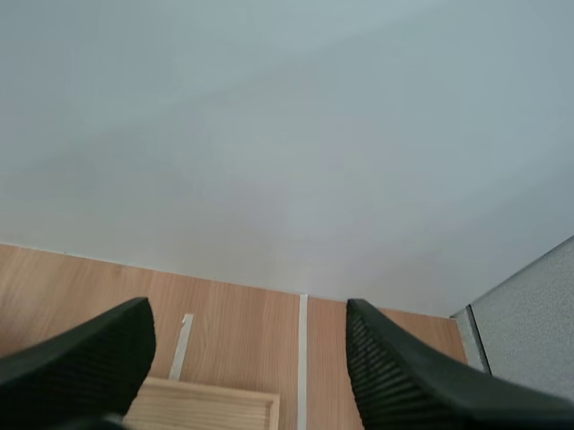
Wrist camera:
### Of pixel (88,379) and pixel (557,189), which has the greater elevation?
Pixel (88,379)

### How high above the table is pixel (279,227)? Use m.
0.155 m

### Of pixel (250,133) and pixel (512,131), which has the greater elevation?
Pixel (512,131)

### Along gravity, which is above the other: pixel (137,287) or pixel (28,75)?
Pixel (28,75)

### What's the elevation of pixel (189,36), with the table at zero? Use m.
0.355 m

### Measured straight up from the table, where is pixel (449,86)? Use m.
0.370 m

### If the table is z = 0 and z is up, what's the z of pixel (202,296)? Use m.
0.000 m

